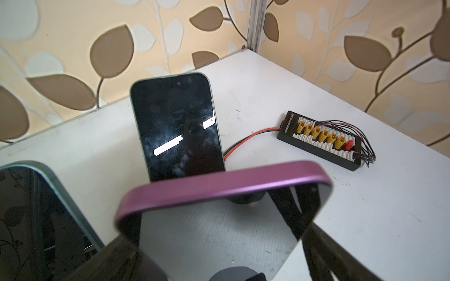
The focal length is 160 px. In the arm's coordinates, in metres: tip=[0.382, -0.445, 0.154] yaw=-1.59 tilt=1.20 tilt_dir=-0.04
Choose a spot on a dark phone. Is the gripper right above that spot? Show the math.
Dark phone: at (171, 101)
Where the gripper would land: (224, 228)
Error right in the image ≈ -0.049 m
Error up in the image ≈ 0.091 m
Image right, in the arm's axes = (cos(yaw), sin(yaw)) = (cos(-1.59), sin(-1.59)) = (-0.019, -1.000)
Image up, in the arm's axes = (-sin(yaw), cos(yaw)) = (1.000, -0.019)
Move = error right × image right + error up × image up = -0.049 × (-0.019, -1.000) + 0.091 × (1.000, -0.019) = (0.092, 0.047) m
Target = tip + move = (0.382, -0.445) + (0.092, 0.047) = (0.474, -0.398) m
Length of the move = √(0.092² + 0.047²) = 0.103 m
Lined up (within 0.02 m)? 0.103 ≥ 0.02, so no
